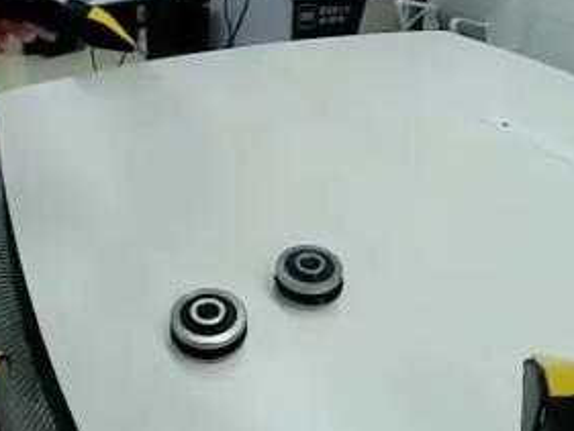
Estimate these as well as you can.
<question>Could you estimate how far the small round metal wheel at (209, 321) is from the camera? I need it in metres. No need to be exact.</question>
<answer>Roughly 0.22 metres from the viewpoint.</answer>
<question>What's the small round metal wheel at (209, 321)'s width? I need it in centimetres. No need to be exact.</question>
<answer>4 centimetres wide.</answer>
